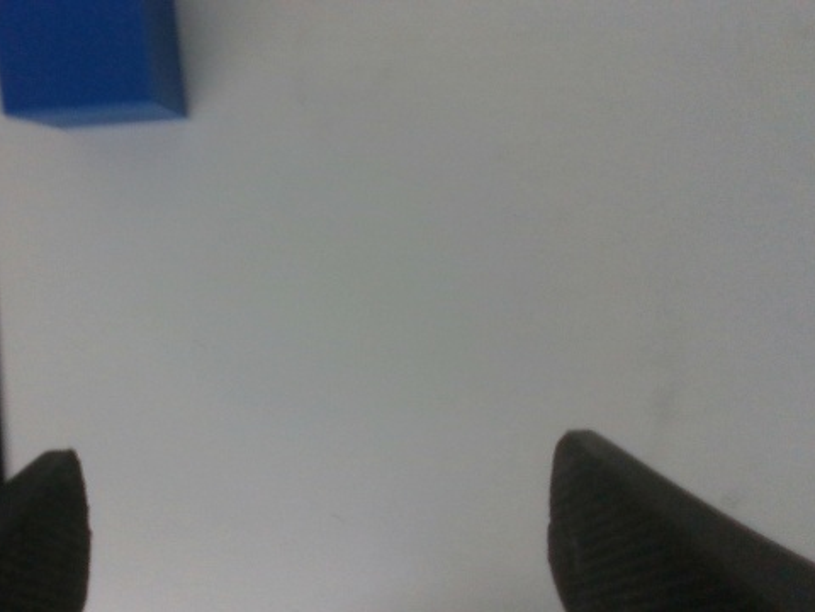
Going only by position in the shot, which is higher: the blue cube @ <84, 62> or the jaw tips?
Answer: the blue cube @ <84, 62>
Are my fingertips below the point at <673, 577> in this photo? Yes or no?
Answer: no
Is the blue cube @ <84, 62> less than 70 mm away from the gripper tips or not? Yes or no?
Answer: no
